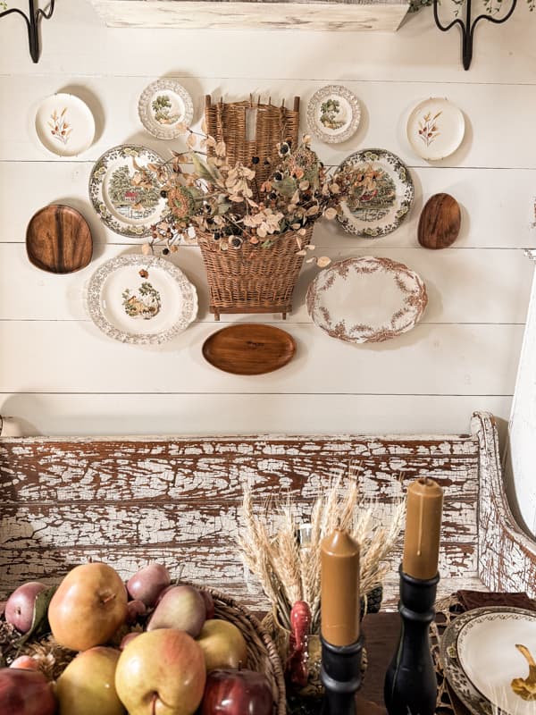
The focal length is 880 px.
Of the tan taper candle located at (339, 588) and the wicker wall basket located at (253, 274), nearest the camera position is the tan taper candle.
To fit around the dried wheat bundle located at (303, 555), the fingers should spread 0.3 meters.
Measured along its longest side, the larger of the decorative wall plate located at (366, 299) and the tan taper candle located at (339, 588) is the decorative wall plate.
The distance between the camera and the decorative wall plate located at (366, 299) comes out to 2.3 meters.
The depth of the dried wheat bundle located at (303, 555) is 1.5 meters.
